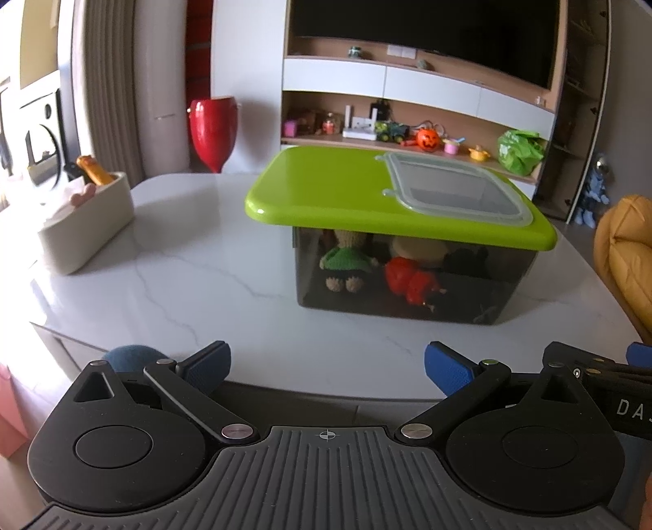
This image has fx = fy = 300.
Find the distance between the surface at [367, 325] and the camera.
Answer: 40.3 cm
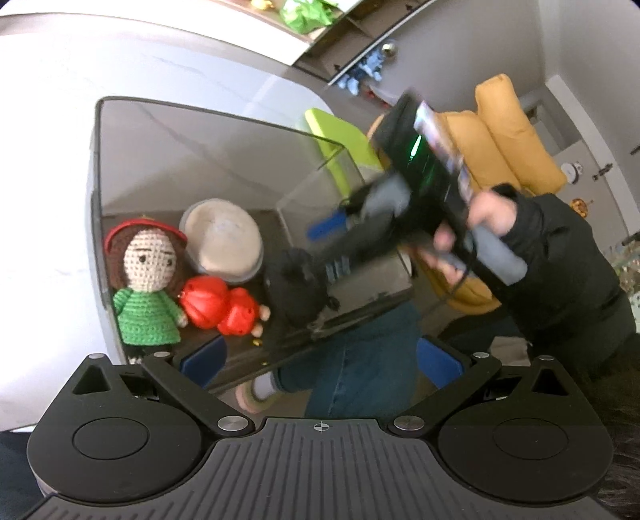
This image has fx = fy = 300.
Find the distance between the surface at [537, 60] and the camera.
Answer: 226.8 cm
